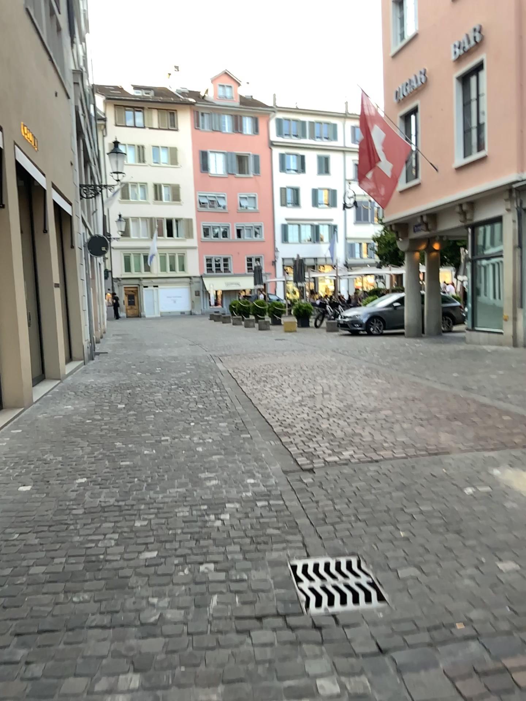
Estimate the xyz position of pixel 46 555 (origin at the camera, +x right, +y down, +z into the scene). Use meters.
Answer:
(-1.12, 1.11, 3.03)

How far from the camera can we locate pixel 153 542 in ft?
10.5

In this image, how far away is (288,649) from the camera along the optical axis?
2215 millimetres

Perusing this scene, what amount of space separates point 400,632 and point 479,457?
97.4 inches

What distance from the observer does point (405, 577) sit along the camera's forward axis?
2.76m

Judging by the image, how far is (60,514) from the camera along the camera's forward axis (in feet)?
11.9

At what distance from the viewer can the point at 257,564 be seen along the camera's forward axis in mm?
2953

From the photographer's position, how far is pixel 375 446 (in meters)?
4.95

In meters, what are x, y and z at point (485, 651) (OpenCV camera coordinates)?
(0.82, 1.14, 2.15)

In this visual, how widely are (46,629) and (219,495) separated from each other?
5.68 feet

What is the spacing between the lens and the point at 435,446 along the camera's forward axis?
15.9ft

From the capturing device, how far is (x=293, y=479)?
429 centimetres

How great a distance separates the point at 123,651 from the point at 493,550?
186 centimetres

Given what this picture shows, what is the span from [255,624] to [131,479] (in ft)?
7.12

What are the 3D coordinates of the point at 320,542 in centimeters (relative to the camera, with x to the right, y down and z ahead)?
(32, 110, 321)

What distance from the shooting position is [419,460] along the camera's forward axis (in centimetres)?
455
